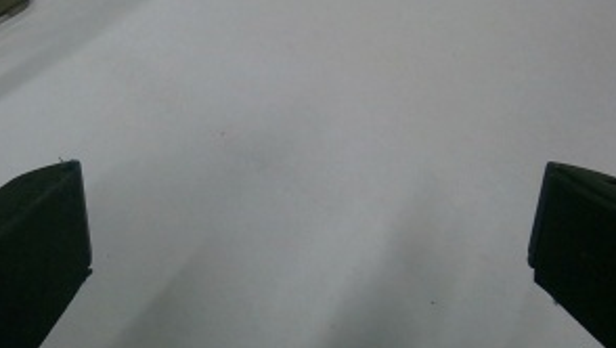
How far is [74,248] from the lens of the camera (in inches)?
3.01

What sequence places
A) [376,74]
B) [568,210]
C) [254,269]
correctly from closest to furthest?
[568,210], [254,269], [376,74]

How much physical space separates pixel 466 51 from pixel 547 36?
4.6 cm

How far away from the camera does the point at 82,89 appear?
15.0 centimetres

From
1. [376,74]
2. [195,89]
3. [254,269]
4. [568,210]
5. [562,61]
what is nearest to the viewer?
[568,210]

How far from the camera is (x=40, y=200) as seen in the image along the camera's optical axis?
67 mm

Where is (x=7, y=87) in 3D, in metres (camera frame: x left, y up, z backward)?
(0.103, 0.030, -0.145)

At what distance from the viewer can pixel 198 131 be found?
150 millimetres

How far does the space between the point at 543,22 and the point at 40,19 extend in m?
0.22

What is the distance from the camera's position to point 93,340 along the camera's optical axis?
11.1cm

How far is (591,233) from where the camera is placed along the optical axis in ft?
0.26

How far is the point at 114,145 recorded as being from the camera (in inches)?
5.54

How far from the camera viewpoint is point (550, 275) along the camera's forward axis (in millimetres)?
89

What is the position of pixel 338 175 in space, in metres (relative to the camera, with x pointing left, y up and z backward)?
(-0.009, 0.000, -0.151)

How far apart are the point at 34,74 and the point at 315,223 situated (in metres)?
0.11

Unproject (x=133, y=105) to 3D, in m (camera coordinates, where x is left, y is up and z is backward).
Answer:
(0.060, 0.023, -0.150)

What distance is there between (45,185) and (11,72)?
0.349 ft

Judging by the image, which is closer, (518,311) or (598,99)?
(518,311)

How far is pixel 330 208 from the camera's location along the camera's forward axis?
14.4cm

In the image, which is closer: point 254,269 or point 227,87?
point 254,269

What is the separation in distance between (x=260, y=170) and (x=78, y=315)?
6.6cm

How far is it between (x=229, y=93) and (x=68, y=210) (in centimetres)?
9.5

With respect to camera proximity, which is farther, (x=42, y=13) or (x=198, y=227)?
(x=42, y=13)
